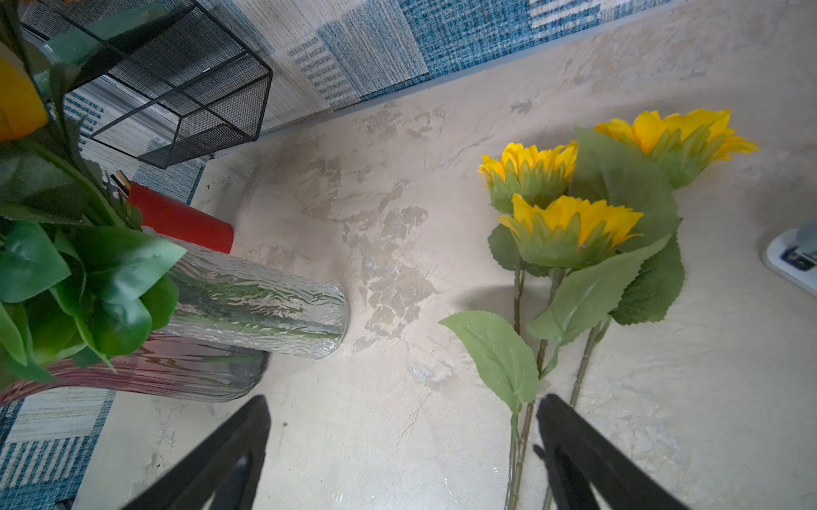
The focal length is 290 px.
1. left or right to line up w/ the big leaf at pixel (500, 353)?
right
2. Forward gap along the gripper's axis between gripper tips and the big leaf at pixel (500, 353)?
0.106 meters
